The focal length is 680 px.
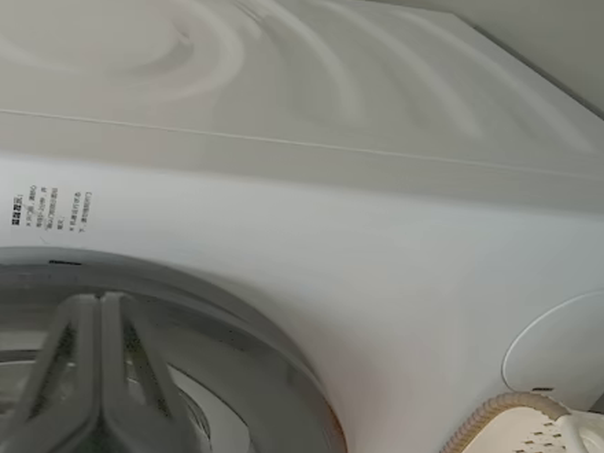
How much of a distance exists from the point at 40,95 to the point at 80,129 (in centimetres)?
6.2

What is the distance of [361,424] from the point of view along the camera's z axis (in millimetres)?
548

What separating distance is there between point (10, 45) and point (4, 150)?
174 millimetres

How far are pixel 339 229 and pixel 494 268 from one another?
115 mm

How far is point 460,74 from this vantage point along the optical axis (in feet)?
2.339

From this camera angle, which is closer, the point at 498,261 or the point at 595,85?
the point at 498,261

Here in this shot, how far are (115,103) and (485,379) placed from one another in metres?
0.338

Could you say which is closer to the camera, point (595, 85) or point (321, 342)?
point (321, 342)

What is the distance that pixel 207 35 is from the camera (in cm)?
62.7

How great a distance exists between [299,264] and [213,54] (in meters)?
0.231

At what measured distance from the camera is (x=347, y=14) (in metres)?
0.801

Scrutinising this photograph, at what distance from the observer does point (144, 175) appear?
0.396 metres

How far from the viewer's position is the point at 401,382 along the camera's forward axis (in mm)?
535

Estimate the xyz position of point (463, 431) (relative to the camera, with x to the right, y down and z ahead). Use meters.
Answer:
(0.119, 0.159, 0.577)

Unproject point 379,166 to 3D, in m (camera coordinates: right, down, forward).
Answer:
(0.047, -0.039, 0.491)

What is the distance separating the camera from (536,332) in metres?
0.542

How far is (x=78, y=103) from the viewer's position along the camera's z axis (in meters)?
0.445

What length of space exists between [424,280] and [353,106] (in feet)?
0.531

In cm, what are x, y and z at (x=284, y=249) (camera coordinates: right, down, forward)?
(-1.2, 1.4, 44.2)

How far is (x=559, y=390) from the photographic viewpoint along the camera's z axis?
58.2 centimetres
